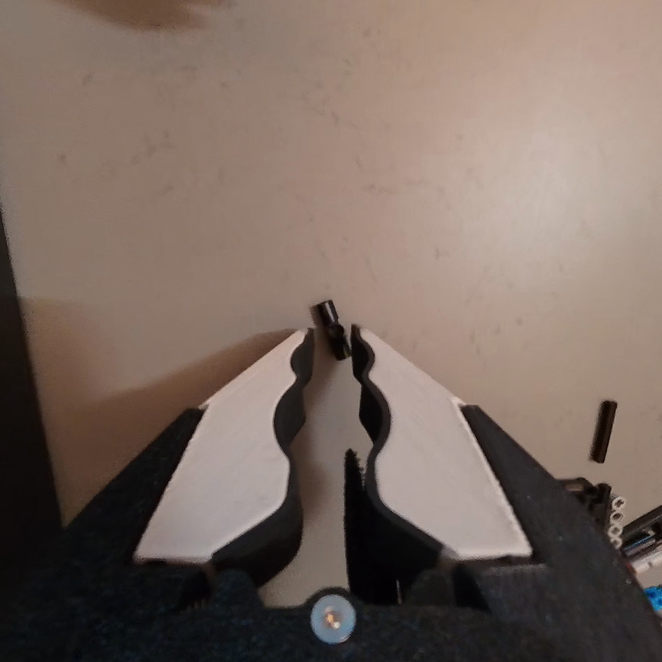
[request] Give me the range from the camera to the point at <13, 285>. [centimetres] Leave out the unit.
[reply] 15.0
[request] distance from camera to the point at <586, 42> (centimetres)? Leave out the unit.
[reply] 15.4
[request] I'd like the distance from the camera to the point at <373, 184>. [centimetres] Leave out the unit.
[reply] 15.6
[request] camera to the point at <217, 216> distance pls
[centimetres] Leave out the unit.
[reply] 15.3
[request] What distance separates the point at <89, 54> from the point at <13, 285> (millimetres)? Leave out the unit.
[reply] 85
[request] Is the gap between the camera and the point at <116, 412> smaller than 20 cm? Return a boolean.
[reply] True
